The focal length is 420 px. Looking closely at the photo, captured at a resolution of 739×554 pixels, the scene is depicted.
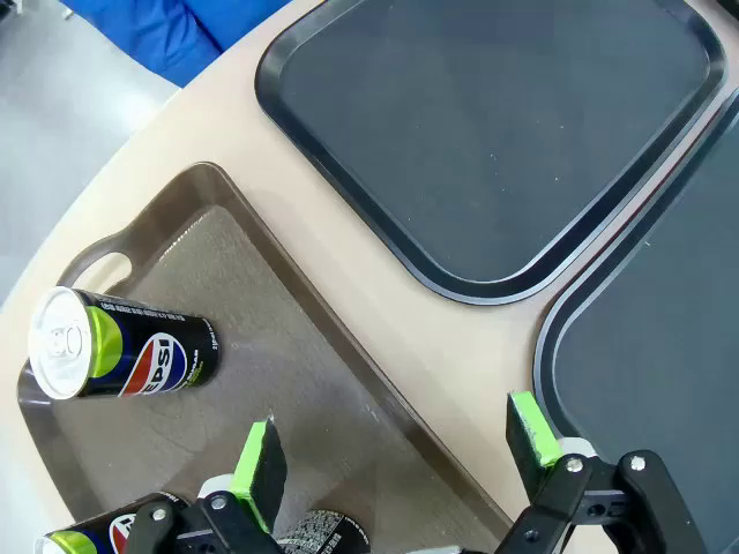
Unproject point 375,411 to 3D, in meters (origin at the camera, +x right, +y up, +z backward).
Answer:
(0.004, -0.076, -0.239)

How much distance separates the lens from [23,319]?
0.303 m

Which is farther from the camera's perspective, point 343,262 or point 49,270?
point 49,270

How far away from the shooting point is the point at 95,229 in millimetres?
297

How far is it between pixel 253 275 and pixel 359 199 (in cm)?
8.3

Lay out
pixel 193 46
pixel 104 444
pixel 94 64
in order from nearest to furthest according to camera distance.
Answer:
pixel 104 444 < pixel 193 46 < pixel 94 64

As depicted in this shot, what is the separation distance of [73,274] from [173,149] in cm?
12.5

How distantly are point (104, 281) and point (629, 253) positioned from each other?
0.375m

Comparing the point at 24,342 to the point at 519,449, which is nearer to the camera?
the point at 519,449

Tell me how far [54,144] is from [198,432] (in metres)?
1.485

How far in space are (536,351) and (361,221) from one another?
131 millimetres

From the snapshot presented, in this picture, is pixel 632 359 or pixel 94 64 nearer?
pixel 632 359

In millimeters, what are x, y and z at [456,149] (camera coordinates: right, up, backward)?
(55, 84, -251)

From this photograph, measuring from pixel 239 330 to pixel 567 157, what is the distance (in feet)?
0.780

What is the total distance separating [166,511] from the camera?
0.263 feet

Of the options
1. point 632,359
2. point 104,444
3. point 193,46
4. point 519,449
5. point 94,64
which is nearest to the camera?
point 519,449

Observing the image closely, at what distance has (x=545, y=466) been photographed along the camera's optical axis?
93 millimetres

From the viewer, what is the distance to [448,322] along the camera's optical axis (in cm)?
24.0

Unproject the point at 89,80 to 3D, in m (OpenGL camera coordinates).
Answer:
(-1.029, 0.746, -1.165)

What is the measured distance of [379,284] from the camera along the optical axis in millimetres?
250

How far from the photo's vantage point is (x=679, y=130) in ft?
0.743

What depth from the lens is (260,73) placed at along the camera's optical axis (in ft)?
0.914

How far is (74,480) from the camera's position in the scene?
0.261 meters
